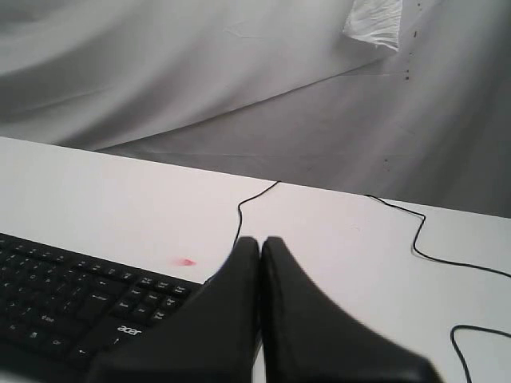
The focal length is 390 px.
[INFO] distance, fingertips to the keyboard at (72, 306): 31.9 cm.
